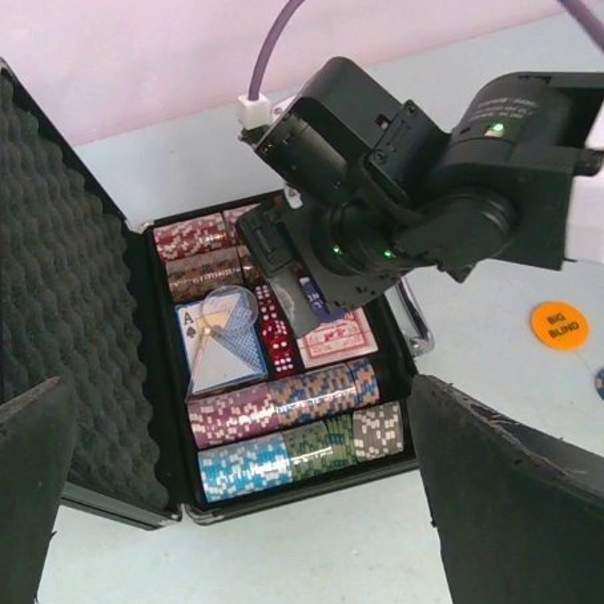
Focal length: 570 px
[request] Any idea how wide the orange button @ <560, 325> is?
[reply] 51 millimetres.
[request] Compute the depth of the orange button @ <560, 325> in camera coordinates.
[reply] 518 millimetres.
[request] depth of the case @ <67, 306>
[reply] 393 millimetres.
